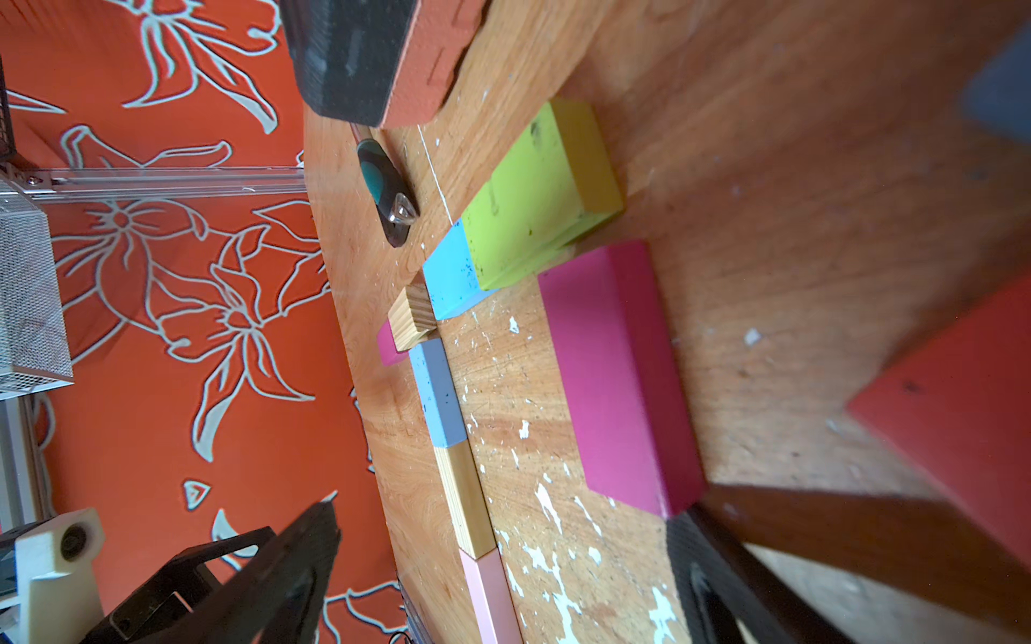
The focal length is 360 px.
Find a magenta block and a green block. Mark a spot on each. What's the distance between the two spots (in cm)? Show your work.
Magenta block: pixel (603, 305), depth ≈ 8.6 cm
Green block: pixel (549, 195), depth ≈ 9.5 cm
Offset in the image plane ≈ 3.0 cm
Depth offset = 9.5 - 8.6 = 0.9 cm
Straight-line distance = sqrt(offset in the image plane^2 + depth offset^2) = sqrt(3.0^2 + 0.9^2) = 3.1 cm
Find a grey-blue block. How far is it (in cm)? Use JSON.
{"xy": [431, 370], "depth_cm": 22.1}
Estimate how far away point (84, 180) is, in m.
0.569
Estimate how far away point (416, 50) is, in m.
0.122
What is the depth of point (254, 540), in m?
0.328
